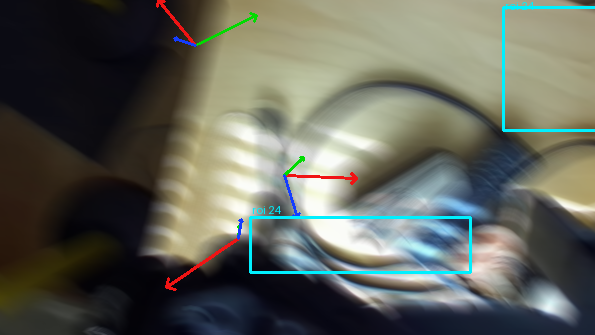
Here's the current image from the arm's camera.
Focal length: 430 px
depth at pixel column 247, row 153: 50.5 cm.
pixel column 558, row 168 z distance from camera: 48.0 cm.
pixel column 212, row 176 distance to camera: 51.2 cm.
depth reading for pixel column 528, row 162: 45.9 cm.
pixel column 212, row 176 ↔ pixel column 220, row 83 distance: 10.8 cm.
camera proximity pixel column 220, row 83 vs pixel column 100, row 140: Pixel column 220, row 83.
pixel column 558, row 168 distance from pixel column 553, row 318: 46.1 cm.
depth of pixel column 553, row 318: 9.1 cm.
